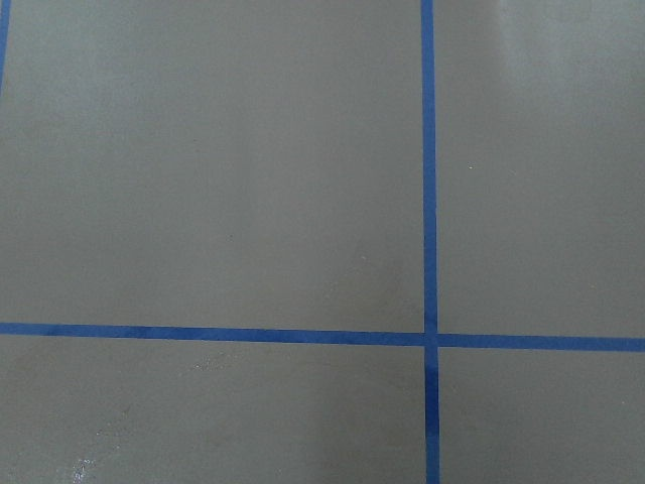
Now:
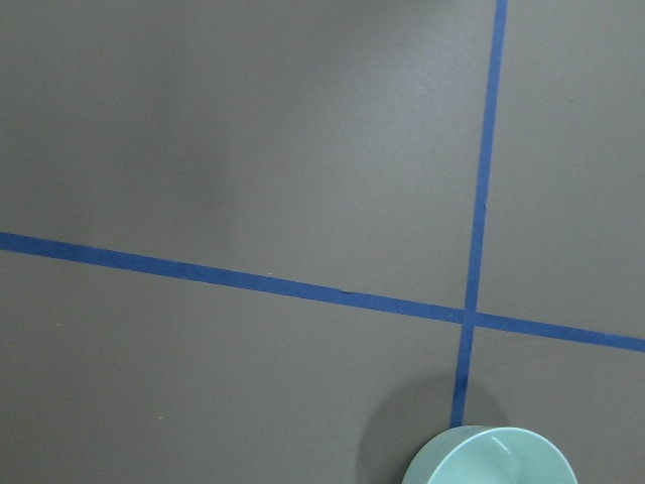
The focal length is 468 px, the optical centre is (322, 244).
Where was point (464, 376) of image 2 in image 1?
out of view
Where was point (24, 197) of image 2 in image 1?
[568, 306]
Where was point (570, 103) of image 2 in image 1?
out of view
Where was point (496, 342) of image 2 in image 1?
out of view
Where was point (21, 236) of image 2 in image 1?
[574, 337]
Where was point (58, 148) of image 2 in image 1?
[582, 264]
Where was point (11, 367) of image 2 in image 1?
[593, 439]
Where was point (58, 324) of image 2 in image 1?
[619, 402]
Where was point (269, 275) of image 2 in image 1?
out of view
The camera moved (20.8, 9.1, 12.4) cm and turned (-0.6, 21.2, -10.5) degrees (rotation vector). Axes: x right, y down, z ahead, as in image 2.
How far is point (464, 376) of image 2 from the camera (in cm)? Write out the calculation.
In image 1: out of view, so can't triangulate
Estimated depth ≈ 33.1 cm
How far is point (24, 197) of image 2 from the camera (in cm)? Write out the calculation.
In image 1: (568, 306)
Lens distortion: small
With the camera's turn undone = (568, 306) rotated by (0.6, -21.2, 10.5) degrees = (363, 319)
Disparity in x = 363 − 24 = 339 px
Pixels from centre = 363 − 322 = 41 px
Depth = (focal length × move right − pixels from centre × move ahead) / disparity = (468 × 20.8 − 41 × 12.4) / 339 = (9734.4 − 508.4) / 339 = 9226 / 339 = 27.2 cm
